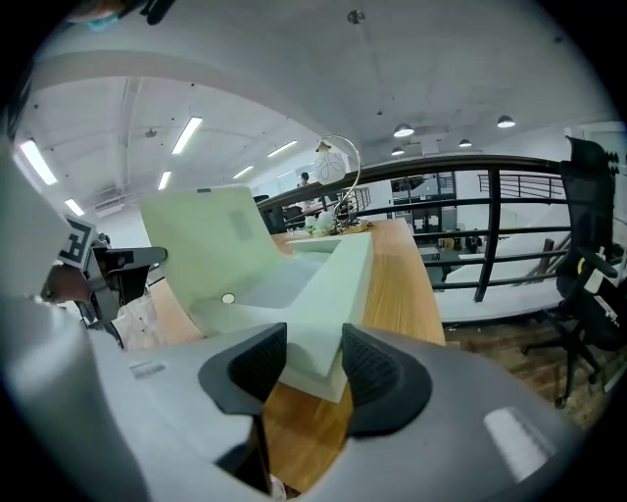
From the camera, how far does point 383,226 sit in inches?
21.98

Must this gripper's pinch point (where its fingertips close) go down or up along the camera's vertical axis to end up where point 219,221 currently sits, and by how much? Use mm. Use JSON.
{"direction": "up", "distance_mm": 120}

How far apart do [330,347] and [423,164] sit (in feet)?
2.845

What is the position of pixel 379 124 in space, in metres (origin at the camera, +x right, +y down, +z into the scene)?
(2.168, -4.088, 3.711)

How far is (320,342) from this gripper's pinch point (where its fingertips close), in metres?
0.026

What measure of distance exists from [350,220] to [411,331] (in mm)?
526

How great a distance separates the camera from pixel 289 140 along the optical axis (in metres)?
4.623

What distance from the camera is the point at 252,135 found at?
150.95 inches

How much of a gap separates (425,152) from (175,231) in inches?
297.97

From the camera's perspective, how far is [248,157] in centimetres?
506.8

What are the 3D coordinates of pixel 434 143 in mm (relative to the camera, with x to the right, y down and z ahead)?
(4742, -4143, 4047)

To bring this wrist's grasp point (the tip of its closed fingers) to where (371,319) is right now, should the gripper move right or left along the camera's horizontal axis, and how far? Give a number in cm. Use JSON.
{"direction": "right", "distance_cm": 8.4}

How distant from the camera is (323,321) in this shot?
0.122 m

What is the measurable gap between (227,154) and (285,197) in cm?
533.9

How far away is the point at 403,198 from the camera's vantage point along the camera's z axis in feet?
21.541

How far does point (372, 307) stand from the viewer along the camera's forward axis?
0.641 feet

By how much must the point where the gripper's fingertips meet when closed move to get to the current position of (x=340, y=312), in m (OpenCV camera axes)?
(0.032, 0.004, 0.021)

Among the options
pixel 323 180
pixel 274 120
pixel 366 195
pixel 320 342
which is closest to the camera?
pixel 320 342

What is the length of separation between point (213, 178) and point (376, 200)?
741.2 centimetres

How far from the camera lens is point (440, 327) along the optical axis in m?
0.128

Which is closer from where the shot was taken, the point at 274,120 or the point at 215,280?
the point at 215,280

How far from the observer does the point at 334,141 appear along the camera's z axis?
118.27 inches

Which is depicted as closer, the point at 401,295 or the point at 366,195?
the point at 401,295

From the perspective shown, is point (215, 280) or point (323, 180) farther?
point (323, 180)

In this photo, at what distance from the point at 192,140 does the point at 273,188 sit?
3.463m

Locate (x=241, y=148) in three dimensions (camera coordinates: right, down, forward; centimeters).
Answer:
(-253.3, -359.5, 435.9)

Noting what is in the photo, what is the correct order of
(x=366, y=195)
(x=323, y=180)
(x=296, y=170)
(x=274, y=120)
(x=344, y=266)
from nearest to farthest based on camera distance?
(x=344, y=266), (x=323, y=180), (x=274, y=120), (x=296, y=170), (x=366, y=195)
